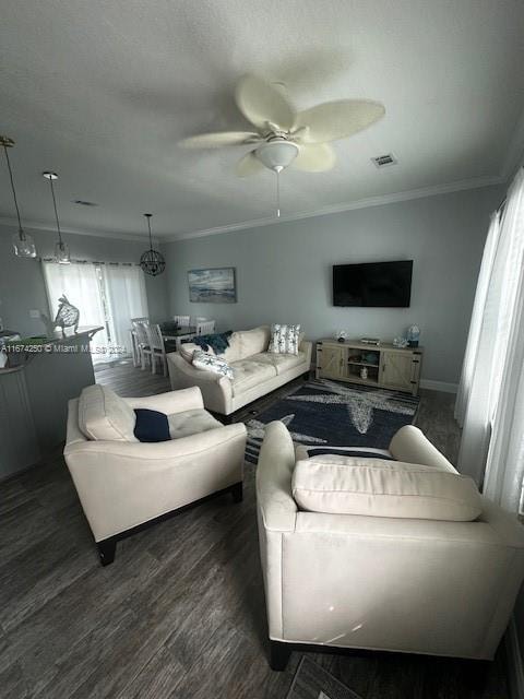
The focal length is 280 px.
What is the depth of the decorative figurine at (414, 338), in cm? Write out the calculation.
Opposite edges: (414, 325), (412, 348)
Physical size ≈ 31.6 cm
Size in the image = √((414 − 412)² + (348 − 325)²) = 23 px
Depth = focal length × physical size ÷ size in the image = 280 × 31.6 ÷ 23 = 384.7 cm
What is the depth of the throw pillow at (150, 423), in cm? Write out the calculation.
Opposite edges: (133, 429), (169, 429)
Physical size ≈ 23.1 cm
Size in the image = 169 − 133 = 36 px
Depth = focal length × physical size ÷ size in the image = 280 × 23.1 ÷ 36 = 179.7 cm
